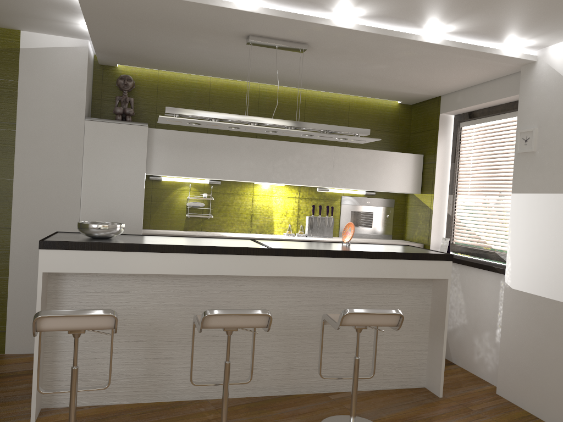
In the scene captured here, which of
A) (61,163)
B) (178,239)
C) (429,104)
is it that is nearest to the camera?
(178,239)

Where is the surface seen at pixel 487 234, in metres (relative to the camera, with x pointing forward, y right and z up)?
(4.64, 1.96, -0.23)

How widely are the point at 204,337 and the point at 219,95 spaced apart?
262 centimetres

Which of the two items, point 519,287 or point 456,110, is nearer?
point 519,287

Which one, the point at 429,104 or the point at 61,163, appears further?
the point at 429,104

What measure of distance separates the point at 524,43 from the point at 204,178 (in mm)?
2944

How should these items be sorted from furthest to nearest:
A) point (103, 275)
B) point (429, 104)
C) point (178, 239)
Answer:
point (429, 104)
point (178, 239)
point (103, 275)

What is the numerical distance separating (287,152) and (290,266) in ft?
5.89

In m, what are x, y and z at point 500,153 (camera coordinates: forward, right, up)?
(4.53, 2.03, 0.53)

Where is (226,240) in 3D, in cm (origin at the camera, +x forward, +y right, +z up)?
(381, -43, -23)

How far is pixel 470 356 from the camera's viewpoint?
4487 millimetres

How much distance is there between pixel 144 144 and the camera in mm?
4423

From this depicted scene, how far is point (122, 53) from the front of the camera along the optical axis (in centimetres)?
429

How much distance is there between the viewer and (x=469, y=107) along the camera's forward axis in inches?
186

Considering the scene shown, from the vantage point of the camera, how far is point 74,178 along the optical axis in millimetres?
4268

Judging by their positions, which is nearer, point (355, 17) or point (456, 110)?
point (355, 17)

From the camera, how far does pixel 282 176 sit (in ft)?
16.2

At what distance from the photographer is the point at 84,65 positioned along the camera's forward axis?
425cm

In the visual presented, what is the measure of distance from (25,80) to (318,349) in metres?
3.29

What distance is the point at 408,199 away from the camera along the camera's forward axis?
5.65m

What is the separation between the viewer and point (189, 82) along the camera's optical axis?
16.3ft

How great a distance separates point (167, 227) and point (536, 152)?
11.2 feet

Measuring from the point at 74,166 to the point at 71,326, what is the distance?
2.15 metres
